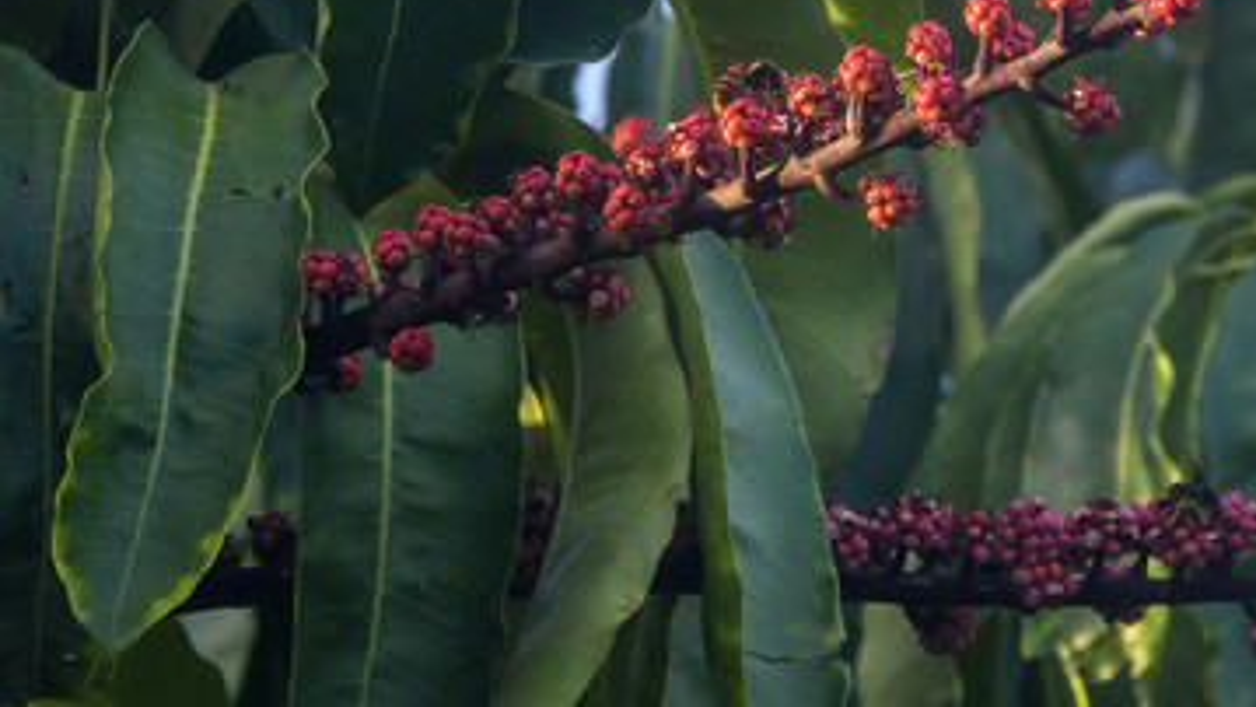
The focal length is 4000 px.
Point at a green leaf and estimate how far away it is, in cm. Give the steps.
Pixel: (187, 323)
Edge pixels: (124, 645), (236, 71)
Apparent size = sqrt((236 - 124)^2 + (645 - 71)^2) = 585 px
Real size ≈ 24.5 cm
Depth = focal length * real size / apparent size = 4000 * 24.5 / 585 = 167.5 cm
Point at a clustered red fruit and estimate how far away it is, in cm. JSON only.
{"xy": [781, 148], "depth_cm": 156.4}
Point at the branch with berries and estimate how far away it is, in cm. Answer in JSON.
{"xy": [1117, 554], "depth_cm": 174.2}
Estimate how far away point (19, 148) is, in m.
1.800
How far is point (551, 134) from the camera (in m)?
1.884
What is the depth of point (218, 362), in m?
1.668
